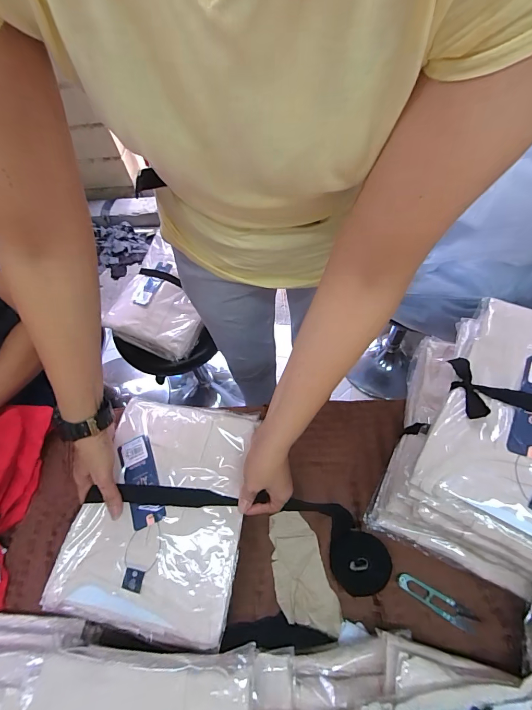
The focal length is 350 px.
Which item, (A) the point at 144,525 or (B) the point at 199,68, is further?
(A) the point at 144,525

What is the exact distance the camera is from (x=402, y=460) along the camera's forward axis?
469 millimetres

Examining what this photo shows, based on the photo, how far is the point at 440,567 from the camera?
45.8 cm

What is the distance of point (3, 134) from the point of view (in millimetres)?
219

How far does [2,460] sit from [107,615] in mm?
305

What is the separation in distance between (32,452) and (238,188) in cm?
54.6

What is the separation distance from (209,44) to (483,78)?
140 mm

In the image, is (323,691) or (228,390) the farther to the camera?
(228,390)

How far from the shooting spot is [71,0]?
167mm

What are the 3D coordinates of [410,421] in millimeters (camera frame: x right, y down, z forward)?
(211, 96, 509)

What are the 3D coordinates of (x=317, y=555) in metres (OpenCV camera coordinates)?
(0.072, 0.280, 0.487)

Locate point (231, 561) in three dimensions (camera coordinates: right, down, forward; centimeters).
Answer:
(-4.2, 25.6, 43.1)

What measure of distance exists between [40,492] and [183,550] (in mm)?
293

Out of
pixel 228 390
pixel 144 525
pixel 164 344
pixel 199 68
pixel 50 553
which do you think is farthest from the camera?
pixel 228 390

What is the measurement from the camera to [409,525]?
1.462 feet

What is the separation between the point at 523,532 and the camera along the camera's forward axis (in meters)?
0.335

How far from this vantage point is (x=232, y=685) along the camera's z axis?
1.039 ft

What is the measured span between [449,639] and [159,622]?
34.5cm

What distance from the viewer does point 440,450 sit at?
1.275 ft

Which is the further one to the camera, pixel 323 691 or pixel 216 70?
pixel 323 691

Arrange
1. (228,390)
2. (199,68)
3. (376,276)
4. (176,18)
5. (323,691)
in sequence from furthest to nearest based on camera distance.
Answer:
(228,390) > (323,691) > (376,276) > (199,68) > (176,18)

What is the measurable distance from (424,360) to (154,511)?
44.1cm

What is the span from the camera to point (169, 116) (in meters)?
0.229
